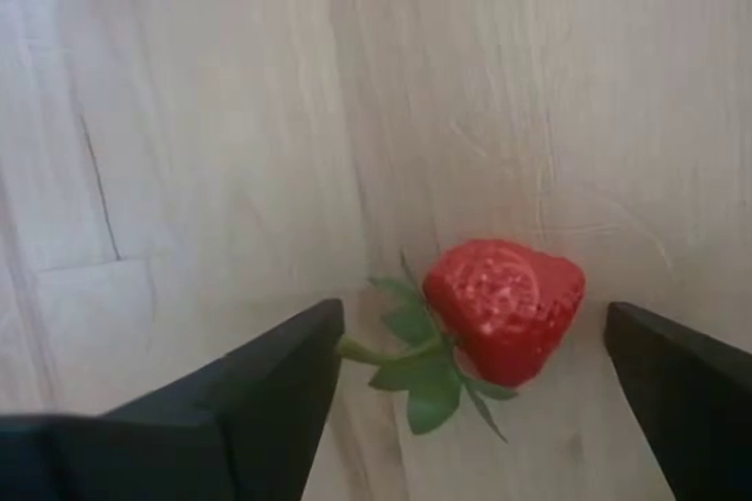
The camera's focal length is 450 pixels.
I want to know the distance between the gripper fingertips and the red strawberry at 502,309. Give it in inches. Distance is 0.7 inches.
